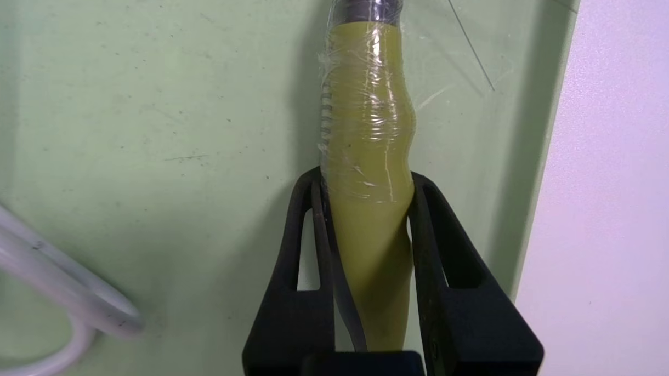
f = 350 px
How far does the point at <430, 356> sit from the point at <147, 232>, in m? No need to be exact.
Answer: 0.10 m
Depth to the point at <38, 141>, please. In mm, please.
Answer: 115 mm
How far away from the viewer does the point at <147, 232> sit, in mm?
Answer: 121 mm
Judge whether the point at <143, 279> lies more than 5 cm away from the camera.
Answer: Yes
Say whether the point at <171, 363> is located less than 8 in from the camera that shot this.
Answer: Yes
